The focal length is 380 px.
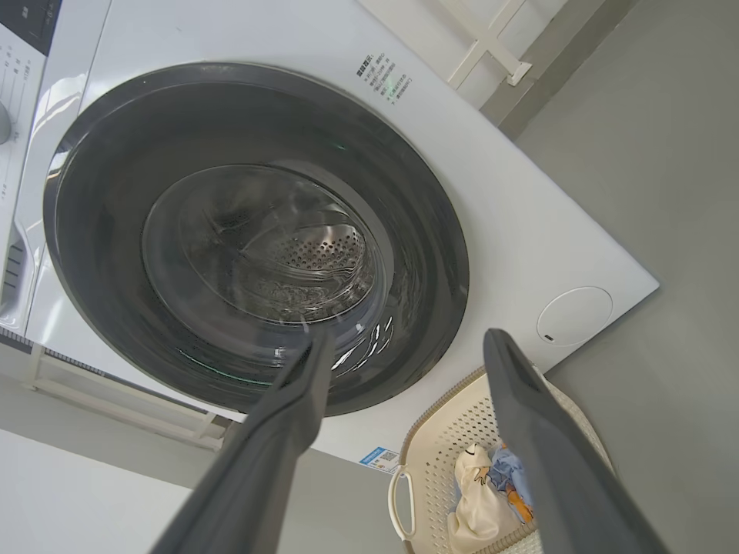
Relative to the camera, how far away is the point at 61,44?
331 millimetres

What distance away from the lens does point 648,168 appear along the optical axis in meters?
0.61

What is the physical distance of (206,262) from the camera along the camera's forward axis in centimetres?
50.2

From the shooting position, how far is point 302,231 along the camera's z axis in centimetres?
48.4

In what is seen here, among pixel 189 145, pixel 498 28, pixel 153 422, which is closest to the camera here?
pixel 189 145

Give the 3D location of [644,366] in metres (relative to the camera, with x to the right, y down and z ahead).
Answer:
(0.356, 0.117, 0.459)

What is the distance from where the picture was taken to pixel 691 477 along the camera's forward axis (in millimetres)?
362

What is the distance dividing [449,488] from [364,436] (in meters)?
0.16

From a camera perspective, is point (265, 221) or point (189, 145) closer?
point (189, 145)

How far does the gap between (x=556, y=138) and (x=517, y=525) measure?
32.45 inches

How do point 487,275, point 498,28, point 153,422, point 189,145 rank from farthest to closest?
point 153,422, point 498,28, point 487,275, point 189,145

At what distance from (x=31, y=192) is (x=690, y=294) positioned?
783mm

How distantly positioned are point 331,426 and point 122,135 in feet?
1.64

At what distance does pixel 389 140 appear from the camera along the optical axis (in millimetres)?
338

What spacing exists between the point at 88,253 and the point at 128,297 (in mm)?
71

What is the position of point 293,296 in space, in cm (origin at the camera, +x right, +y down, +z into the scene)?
(-10.6, 2.8, 54.1)

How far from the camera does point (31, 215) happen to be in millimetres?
422

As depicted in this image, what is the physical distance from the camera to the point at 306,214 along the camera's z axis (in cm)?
46.5

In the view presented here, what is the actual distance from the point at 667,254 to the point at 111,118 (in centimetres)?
68.2

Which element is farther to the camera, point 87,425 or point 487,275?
point 87,425

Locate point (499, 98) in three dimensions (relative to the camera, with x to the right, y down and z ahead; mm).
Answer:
(375, -517, 1061)

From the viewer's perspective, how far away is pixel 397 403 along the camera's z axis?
60.0 centimetres

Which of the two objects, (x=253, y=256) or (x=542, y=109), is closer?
(x=253, y=256)
